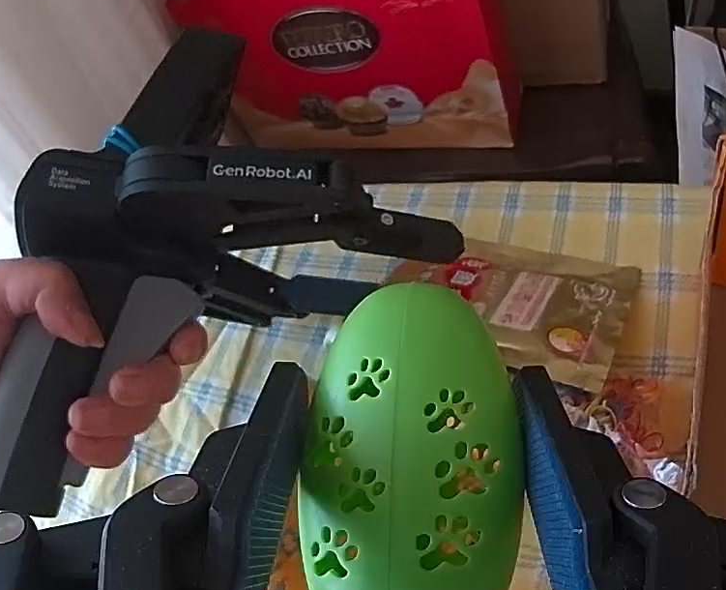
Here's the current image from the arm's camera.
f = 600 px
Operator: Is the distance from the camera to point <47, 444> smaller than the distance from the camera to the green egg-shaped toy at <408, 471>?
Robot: No
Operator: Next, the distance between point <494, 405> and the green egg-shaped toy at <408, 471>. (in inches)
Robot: ~0.8 inches
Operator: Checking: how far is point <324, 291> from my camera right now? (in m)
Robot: 0.294 meters from the camera.
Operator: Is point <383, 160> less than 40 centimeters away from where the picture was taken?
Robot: No
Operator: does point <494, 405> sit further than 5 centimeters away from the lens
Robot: Yes
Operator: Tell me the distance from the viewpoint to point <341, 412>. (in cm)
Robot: It's 10.9 centimeters away.
